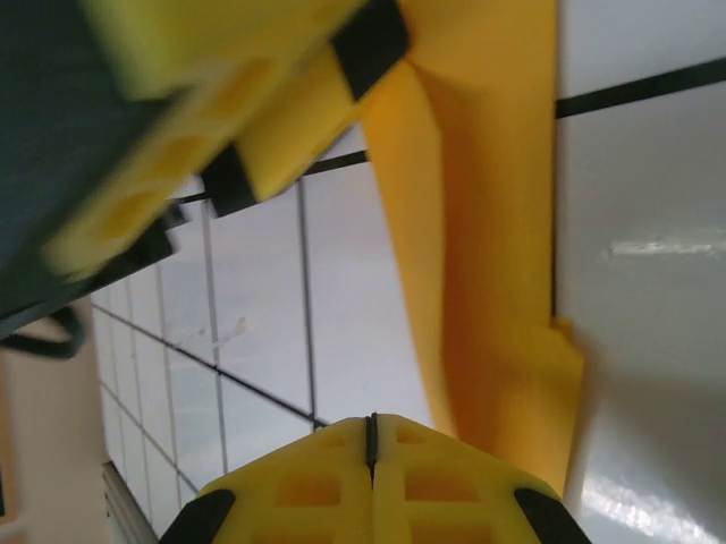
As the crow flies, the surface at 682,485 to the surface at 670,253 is 4.4 centimetres.
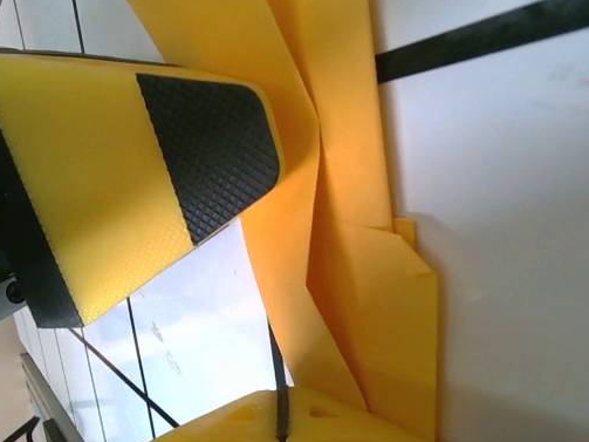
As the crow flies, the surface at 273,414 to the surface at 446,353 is 3.0 centimetres.
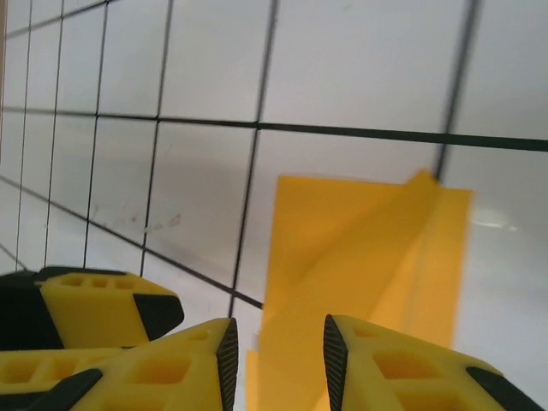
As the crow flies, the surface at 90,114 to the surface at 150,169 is 11.7 centimetres.
